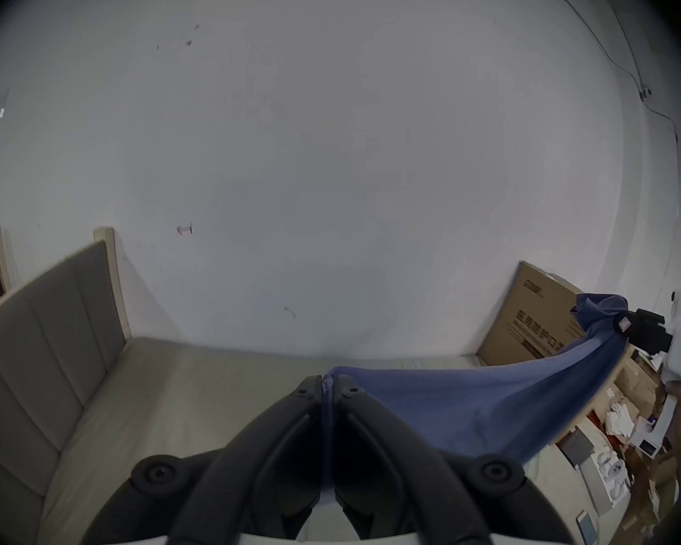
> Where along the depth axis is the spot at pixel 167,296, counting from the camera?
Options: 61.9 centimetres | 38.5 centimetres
61.9 centimetres
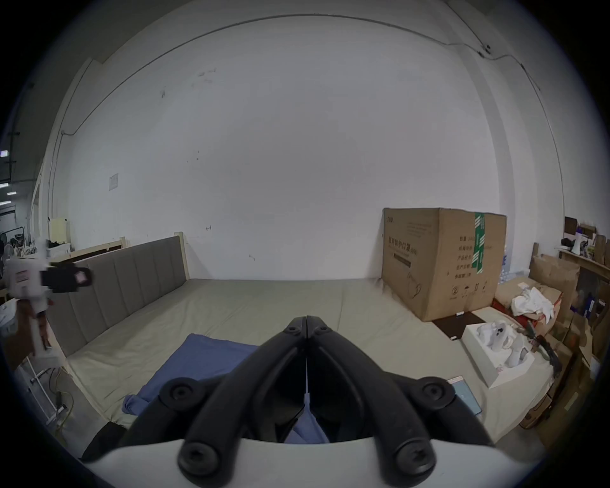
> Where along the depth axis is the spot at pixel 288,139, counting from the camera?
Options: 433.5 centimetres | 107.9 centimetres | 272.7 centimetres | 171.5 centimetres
107.9 centimetres
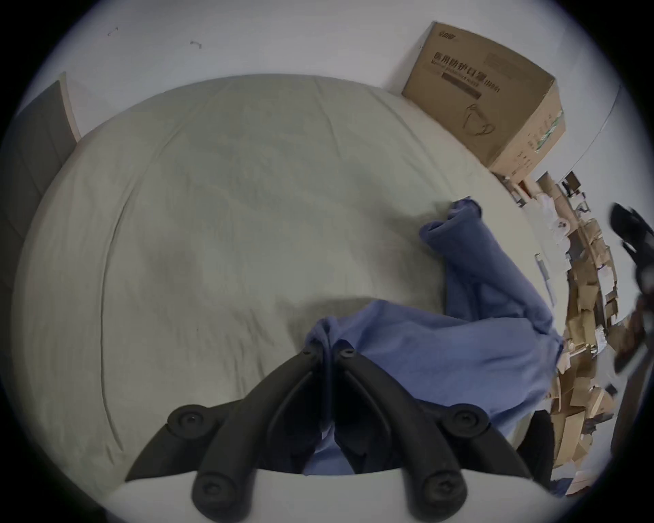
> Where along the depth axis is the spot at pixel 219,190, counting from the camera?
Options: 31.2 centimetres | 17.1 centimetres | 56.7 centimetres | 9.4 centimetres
17.1 centimetres
